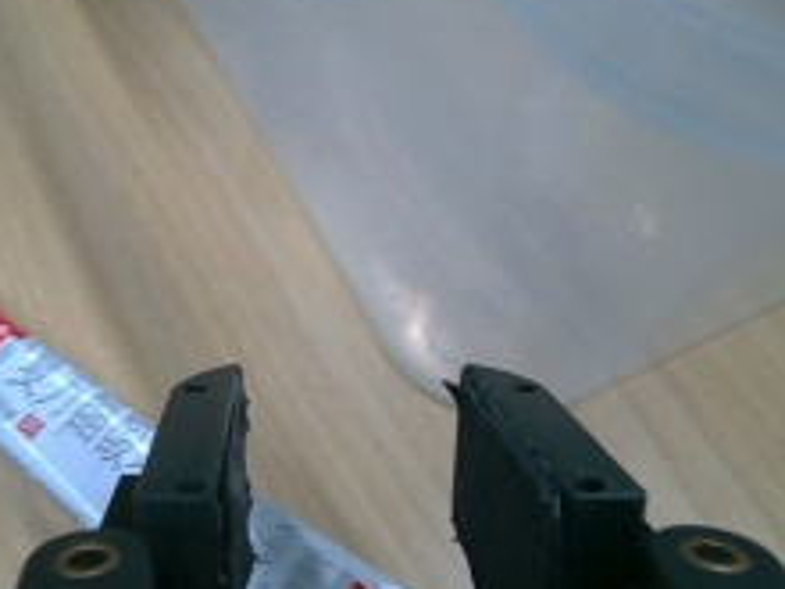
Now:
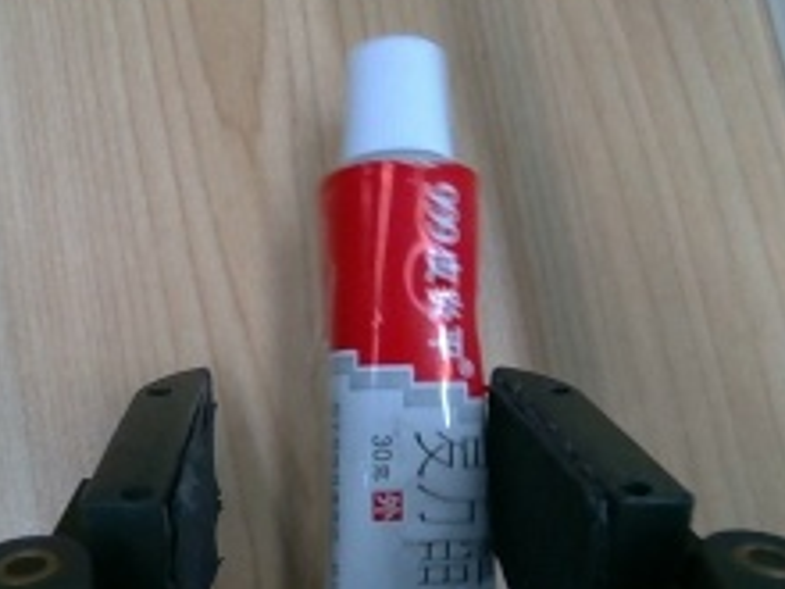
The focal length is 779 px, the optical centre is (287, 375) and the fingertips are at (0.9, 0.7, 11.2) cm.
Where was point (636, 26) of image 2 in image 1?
[153, 120]
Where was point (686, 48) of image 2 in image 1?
[188, 125]
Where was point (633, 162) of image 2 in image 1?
[167, 197]
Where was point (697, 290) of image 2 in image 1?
[227, 263]
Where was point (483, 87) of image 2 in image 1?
[54, 175]
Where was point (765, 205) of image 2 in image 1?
[261, 202]
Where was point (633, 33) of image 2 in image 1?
[152, 125]
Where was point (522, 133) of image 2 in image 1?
[87, 197]
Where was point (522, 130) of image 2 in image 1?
[87, 195]
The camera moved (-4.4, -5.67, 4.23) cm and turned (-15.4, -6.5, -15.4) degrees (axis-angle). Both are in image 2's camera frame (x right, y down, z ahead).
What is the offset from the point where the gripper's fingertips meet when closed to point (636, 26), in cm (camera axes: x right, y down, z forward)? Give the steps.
In image 1: (153, 120)
Lens distortion: small
Corrected for the turn = (153, 120) rotated by (15.4, 6.5, 15.4) degrees = (342, -155)
Disparity in x = 342 - 636 = -294 px
Pixels from centre = 342 - 287 = 55 px
Depth = (focal length * move right - pixels from centre * move ahead) / disparity = (779 * (-4.4) - 55 * 4.23) / (-294) = (-3427.6 - 232.65) / (-294) = -3660.25 / (-294) = 12.4 cm
Right of the camera = (x - centre x) * depth / focal length = (636 - 287) * 12.4 / 779 = 5.6 cm
Down from the camera = (y - centre y) * depth / focal length = (26 - 375) * 12.4 / 779 = -5.6 cm
Offset = (right, down, depth) - fingertips = (5.6, -5.6, 12.4) - (0.9, 0.7, 11.2) = (4.7, -6.3, 1.2) cm
Between the fingers? no
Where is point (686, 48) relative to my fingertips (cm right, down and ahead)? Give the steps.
In image 1: (188, 125)
Lens distortion: small
Corrected for the turn = (188, 125) rotated by (15.4, 6.5, 15.4) degrees = (379, -139)
Disparity in x = 379 - 686 = -307 px
Pixels from centre = 379 - 287 = 92 px
Depth = (focal length * move right - pixels from centre * move ahead) / disparity = (779 * (-4.4) - 92 * 4.23) / (-307) = (-3427.6 - 389.16) / (-307) = -3816.76 / (-307) = 12.4 cm
Right of the camera = (x - centre x) * depth / focal length = (686 - 287) * 12.4 / 779 = 6.4 cm
Down from the camera = (y - centre y) * depth / focal length = (48 - 375) * 12.4 / 779 = -5.2 cm
Offset = (right, down, depth) - fingertips = (6.4, -5.2, 12.4) - (0.9, 0.7, 11.2) = (5.5, -5.9, 1.2) cm
Between the fingers? no
